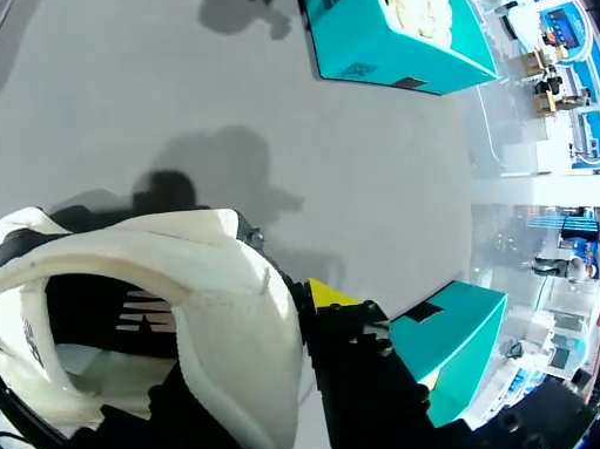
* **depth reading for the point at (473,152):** 462 millimetres.
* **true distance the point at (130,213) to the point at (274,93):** 220 millimetres.
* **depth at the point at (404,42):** 191 millimetres.
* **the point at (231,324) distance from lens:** 64 millimetres.
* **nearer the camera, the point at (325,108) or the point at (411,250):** The point at (325,108).
